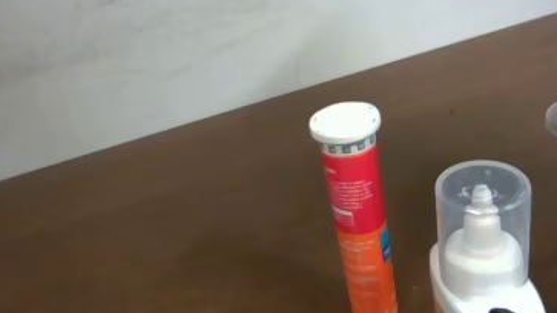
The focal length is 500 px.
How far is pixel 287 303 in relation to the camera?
0.337 m

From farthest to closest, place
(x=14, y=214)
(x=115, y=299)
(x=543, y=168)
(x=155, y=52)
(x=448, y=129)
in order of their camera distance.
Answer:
(x=155, y=52) → (x=14, y=214) → (x=448, y=129) → (x=543, y=168) → (x=115, y=299)

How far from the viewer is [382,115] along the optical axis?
53.6 cm

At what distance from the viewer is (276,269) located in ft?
1.207

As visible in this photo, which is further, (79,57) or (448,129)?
(79,57)

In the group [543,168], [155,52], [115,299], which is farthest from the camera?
[155,52]

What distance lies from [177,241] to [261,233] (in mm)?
74

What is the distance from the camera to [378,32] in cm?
63.4

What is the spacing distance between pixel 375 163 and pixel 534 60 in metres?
0.411

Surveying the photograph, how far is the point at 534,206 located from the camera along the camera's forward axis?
36.8 cm

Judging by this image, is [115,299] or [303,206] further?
[303,206]

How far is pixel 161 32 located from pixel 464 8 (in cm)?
37.9

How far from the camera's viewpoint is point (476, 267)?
183mm

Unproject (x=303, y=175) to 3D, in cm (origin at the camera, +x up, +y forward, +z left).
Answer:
(-1.8, 46.8, -2.2)

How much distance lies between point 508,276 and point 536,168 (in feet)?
0.836

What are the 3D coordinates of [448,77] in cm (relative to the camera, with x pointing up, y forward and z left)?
(8.9, 58.1, -19.2)

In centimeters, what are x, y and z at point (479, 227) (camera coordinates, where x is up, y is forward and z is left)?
(-2.5, 17.5, -6.9)

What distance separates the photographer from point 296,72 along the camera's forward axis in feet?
2.074

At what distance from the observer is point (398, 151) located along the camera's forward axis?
47.0 centimetres

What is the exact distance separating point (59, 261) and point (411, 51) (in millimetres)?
487

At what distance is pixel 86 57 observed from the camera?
22.19 inches

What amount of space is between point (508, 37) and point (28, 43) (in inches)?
22.58

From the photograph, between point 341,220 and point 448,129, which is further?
point 448,129
